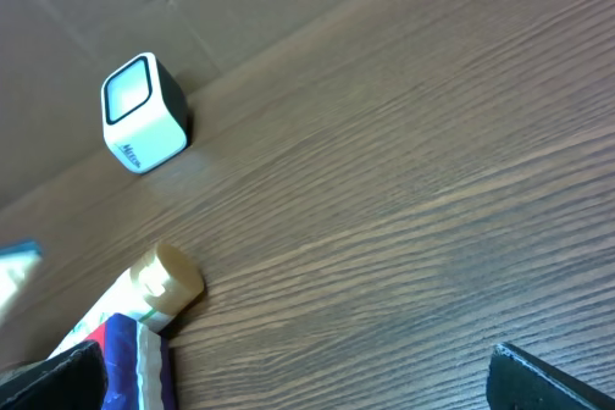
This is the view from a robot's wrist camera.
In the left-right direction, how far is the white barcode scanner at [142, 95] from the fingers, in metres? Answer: Around 0.182 metres to the left.
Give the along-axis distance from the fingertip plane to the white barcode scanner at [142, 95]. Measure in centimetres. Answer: Looks like 40.8 centimetres.
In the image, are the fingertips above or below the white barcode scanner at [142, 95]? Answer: In the image, the fingertips are below the white barcode scanner at [142, 95].
